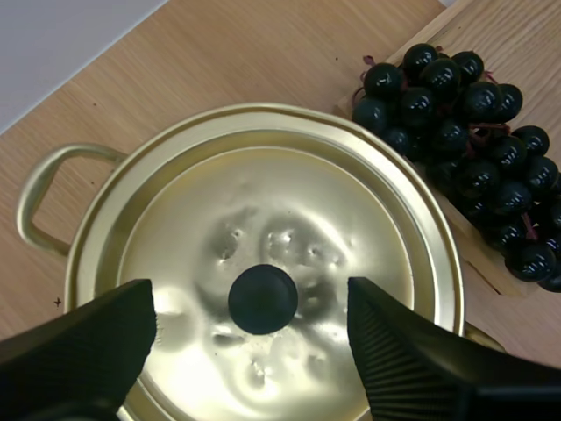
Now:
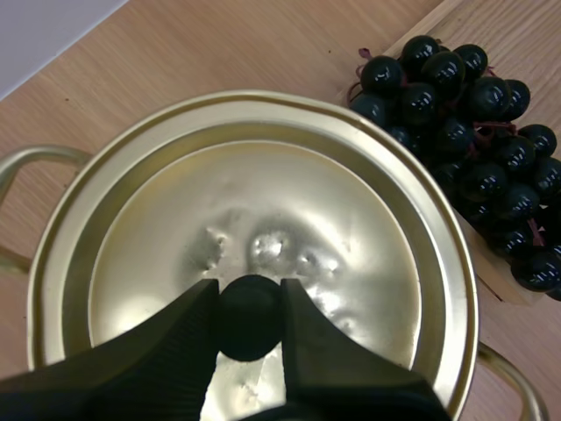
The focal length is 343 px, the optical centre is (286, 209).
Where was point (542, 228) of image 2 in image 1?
[536, 224]
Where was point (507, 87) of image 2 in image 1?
[499, 91]
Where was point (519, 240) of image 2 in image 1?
[513, 234]
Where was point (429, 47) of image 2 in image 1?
[429, 54]
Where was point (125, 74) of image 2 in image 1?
[147, 80]
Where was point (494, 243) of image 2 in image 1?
[490, 237]
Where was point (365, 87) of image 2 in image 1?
[367, 91]
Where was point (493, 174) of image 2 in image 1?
[486, 172]
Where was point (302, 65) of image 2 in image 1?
[311, 71]
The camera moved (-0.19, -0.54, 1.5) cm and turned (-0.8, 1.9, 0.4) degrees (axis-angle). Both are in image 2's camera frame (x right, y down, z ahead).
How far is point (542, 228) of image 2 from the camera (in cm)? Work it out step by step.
Same point in image 1: (536, 224)
Lens distortion: small
With the camera's turn undone = (536, 224) rotated by (0.8, -1.9, -0.4) degrees = (519, 217)
Disparity in x = 519 - 542 = -23 px
Pixels from centre = 519 - 286 = 233 px
Depth = (focal length · move right - pixels from centre · move ahead) / disparity = (343 · (-0.19) - 233 · 1.5) / (-23) = (-65.17 - 349.5) / (-23) = -414.67 / (-23) = 18.0 cm
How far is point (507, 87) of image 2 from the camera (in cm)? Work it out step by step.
Same point in image 1: (499, 91)
Lens distortion: small
With the camera's turn undone = (499, 91) rotated by (0.8, -1.9, -0.4) degrees = (484, 87)
Disparity in x = 484 - 507 = -23 px
Pixels from centre = 484 - 286 = 198 px
Depth = (focal length · move right - pixels from centre · move ahead) / disparity = (343 · (-0.19) - 198 · 1.5) / (-23) = (-65.17 - 297) / (-23) = -362.17 / (-23) = 15.7 cm
